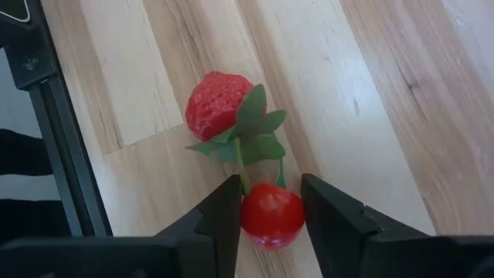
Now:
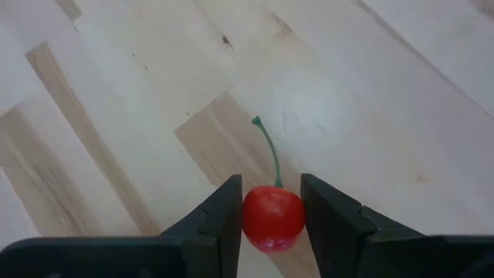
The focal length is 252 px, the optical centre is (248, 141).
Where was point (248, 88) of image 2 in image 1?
out of view
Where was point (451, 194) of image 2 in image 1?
out of view
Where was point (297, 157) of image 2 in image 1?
[478, 47]
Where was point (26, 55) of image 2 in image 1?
out of view
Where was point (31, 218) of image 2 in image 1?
[153, 32]
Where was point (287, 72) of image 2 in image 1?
out of view
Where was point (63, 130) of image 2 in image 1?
out of view
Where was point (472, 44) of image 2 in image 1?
out of view
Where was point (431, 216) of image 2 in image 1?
out of view
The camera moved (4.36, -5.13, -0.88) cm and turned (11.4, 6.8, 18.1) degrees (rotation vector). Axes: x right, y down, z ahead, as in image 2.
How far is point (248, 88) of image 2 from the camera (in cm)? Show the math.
Same point in image 1: out of view, so can't triangulate
Depth ≈ 14.0 cm
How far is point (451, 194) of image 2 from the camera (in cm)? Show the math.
Same point in image 1: out of view, so can't triangulate
Depth ≈ 12.2 cm
